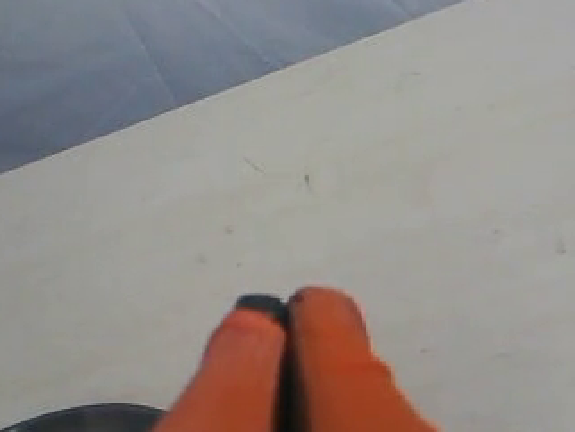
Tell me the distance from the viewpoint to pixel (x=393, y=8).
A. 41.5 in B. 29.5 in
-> B. 29.5 in
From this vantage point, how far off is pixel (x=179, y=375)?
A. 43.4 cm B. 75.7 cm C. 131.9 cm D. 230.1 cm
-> A. 43.4 cm
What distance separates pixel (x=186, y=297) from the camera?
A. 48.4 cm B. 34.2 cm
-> A. 48.4 cm
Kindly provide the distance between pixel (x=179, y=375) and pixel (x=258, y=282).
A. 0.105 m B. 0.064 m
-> B. 0.064 m
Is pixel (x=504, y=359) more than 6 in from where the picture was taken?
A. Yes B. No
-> A. Yes
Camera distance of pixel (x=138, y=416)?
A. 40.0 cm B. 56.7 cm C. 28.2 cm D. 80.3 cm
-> A. 40.0 cm
